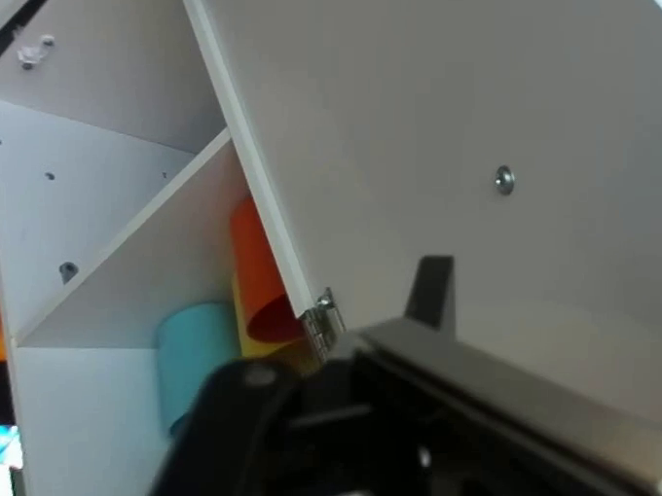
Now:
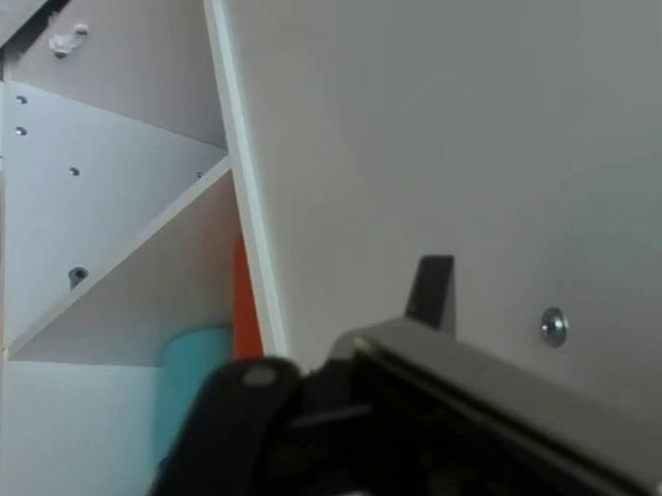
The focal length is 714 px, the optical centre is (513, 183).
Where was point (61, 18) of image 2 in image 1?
[27, 32]
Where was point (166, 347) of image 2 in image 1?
[161, 329]
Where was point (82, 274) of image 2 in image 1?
[72, 269]
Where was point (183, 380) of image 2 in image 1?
[185, 353]
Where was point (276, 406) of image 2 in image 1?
on the gripper
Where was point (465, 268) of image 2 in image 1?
[471, 167]
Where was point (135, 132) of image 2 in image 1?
[101, 139]
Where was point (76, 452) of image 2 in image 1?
[92, 426]
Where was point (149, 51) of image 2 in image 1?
[112, 58]
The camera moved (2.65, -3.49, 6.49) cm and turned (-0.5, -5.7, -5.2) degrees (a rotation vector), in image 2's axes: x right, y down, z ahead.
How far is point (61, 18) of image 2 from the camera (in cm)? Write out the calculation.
Same point in image 1: (27, 32)
Lens distortion: small
Corrected for the turn = (27, 32) rotated by (0.5, 5.7, 5.2) degrees = (138, -3)
Disparity in x = 138 − 61 = 77 px
Pixels from centre = 138 − 513 = -375 px
Depth = (focal length × move right − pixels from centre × move ahead) / disparity = (714 × 2.65 − (-375) × 6.49) / 77 = (1892.1 − (-2433.75)) / 77 = 4325.85 / 77 = 56.2 cm
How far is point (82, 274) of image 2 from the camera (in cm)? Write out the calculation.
Same point in image 1: (72, 269)
Lens distortion: small
Corrected for the turn = (72, 269) rotated by (0.5, 5.7, 5.2) degrees = (160, 223)
Disparity in x = 160 − 82 = 78 px
Pixels from centre = 160 − 513 = -353 px
Depth = (focal length × move right − pixels from centre × move ahead) / disparity = (714 × 2.65 − (-353) × 6.49) / 78 = (1892.1 − (-2290.97)) / 78 = 4183.07 / 78 = 53.6 cm
